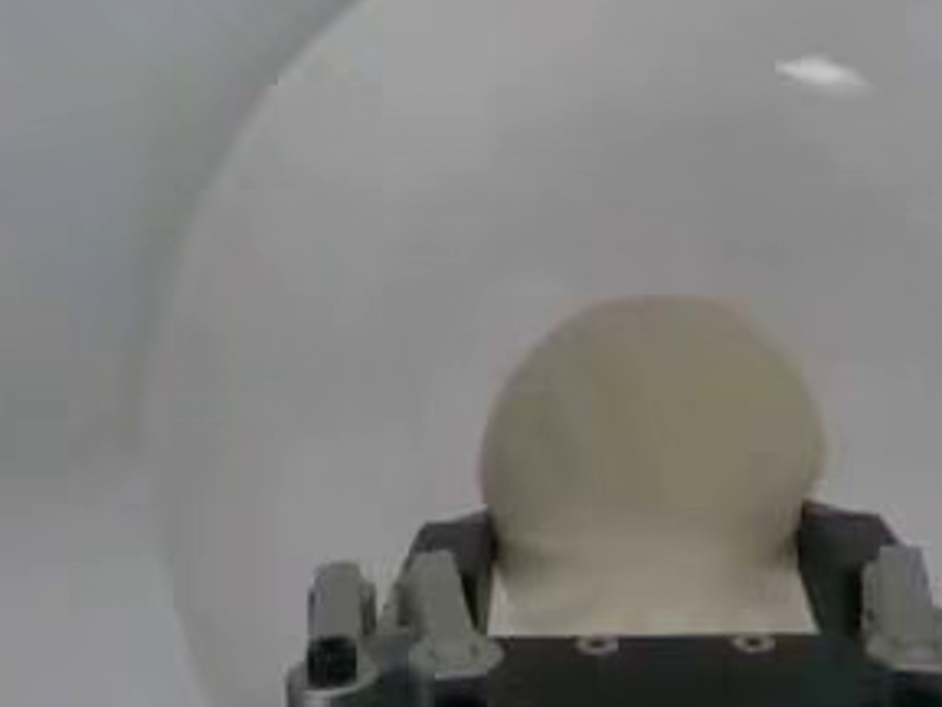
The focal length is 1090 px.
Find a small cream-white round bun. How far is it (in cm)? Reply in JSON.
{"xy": [652, 436], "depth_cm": 22.8}
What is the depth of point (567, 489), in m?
0.226
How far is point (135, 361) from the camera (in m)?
0.314
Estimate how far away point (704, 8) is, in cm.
33.3
